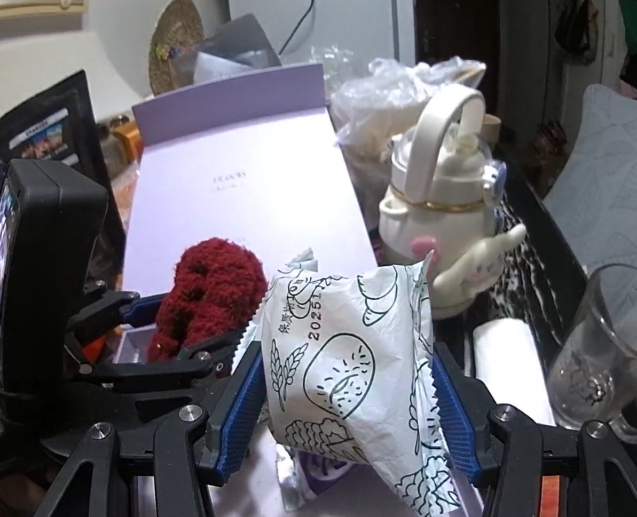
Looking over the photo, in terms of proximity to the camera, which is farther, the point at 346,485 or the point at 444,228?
the point at 444,228

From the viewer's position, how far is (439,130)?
0.178 m

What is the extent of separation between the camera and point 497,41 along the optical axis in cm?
252.2

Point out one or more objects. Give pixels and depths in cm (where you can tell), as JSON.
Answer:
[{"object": "bread packet", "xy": [350, 366], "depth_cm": 9.2}, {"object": "empty glass mug", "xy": [616, 355]}]

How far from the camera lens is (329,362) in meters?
0.096

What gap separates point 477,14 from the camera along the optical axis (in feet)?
7.901

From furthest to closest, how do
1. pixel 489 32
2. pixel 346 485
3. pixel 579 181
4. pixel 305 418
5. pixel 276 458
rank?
pixel 489 32, pixel 579 181, pixel 276 458, pixel 346 485, pixel 305 418

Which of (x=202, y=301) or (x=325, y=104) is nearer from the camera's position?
(x=202, y=301)

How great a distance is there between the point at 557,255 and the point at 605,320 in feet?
0.813

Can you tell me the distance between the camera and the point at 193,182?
307 mm

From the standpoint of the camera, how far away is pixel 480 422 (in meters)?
0.069

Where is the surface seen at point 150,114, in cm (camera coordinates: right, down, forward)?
(-19.6, -16.2, 31.6)

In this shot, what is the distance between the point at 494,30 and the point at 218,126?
363.2 centimetres

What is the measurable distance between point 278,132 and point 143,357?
260mm

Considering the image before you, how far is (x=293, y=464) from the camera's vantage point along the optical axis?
0.180 m

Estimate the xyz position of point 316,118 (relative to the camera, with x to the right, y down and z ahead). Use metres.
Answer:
(-0.004, -0.155, 0.342)

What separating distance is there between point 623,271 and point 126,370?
29.7cm

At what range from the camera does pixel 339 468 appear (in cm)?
15.4
